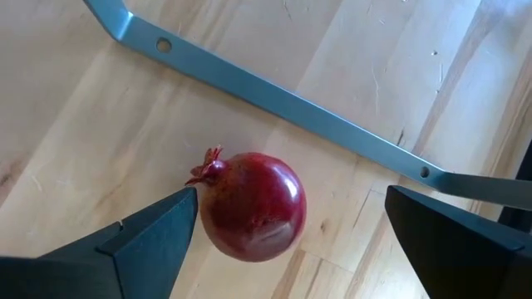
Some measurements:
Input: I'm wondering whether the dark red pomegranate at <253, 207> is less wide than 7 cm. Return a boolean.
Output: True
